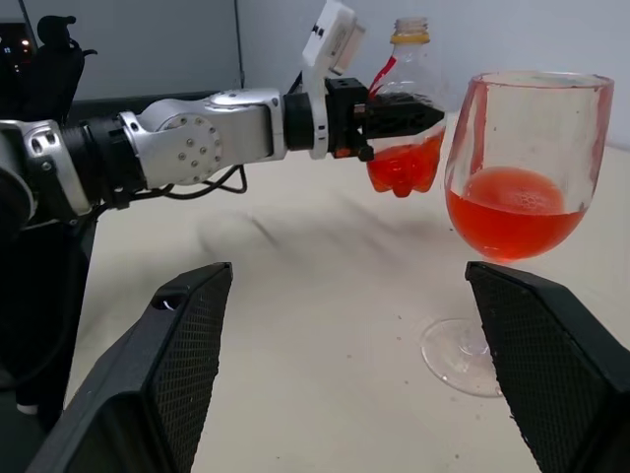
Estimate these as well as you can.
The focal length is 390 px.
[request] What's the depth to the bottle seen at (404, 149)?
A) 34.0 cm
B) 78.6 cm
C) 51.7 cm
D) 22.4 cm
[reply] A
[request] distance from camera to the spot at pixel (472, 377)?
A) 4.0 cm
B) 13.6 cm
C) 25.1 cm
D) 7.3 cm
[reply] C
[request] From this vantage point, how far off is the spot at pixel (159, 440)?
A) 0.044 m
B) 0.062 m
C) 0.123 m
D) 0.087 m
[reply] B
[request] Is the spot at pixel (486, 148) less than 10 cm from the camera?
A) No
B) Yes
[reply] A
